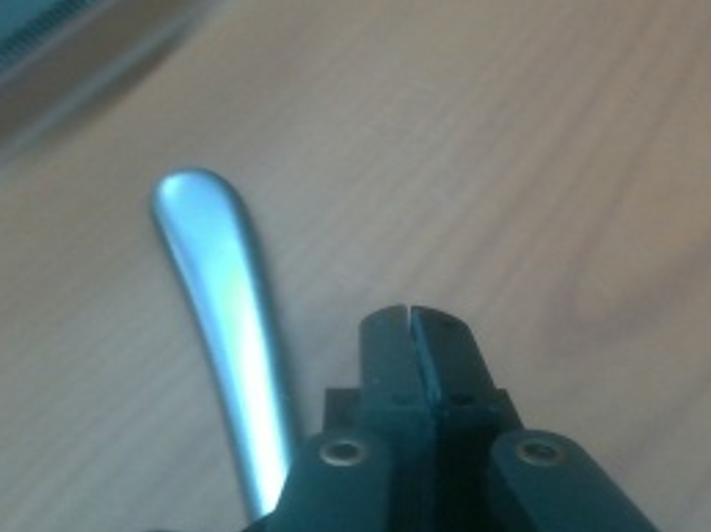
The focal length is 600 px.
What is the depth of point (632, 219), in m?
0.132
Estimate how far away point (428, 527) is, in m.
0.078
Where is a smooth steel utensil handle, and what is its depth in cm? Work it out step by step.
Location: (197, 208)
Opposite edges: (207, 347), (273, 326)
Size in pixels = √((273 - 207)² + (347 - 326)²) = 69 px
True size ≈ 1.3 cm
Depth = focal length · true size / size in pixels = 600 · 1.3 / 69 = 11.3 cm
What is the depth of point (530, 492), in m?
0.064
